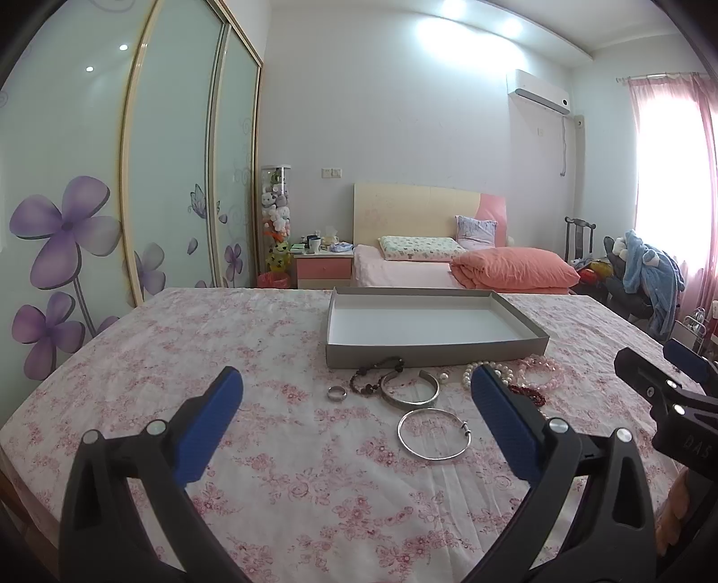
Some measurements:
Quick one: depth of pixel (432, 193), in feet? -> About 7.5 ft
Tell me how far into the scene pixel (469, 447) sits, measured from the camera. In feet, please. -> About 0.7 ft
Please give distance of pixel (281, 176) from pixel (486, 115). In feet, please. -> About 6.7 ft
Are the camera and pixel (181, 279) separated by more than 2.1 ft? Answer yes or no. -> Yes
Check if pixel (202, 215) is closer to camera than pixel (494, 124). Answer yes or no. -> Yes
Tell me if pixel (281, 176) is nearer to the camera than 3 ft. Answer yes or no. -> No
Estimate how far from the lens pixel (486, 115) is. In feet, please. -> About 6.8 ft
